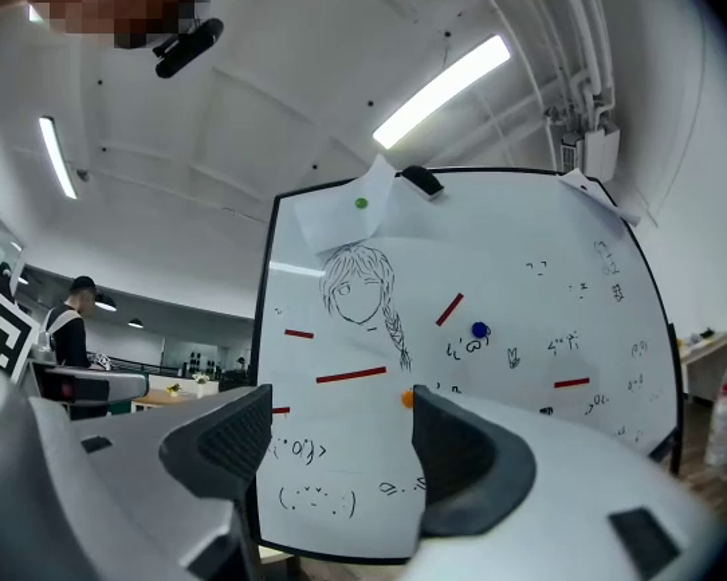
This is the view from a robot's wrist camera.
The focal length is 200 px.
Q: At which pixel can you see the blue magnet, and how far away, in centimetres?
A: (x=478, y=332), 34.6 centimetres
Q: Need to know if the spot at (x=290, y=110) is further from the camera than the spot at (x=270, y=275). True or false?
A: true
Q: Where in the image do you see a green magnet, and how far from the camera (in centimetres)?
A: (x=361, y=203), 48.9 centimetres
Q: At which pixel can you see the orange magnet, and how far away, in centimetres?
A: (x=407, y=399), 31.9 centimetres
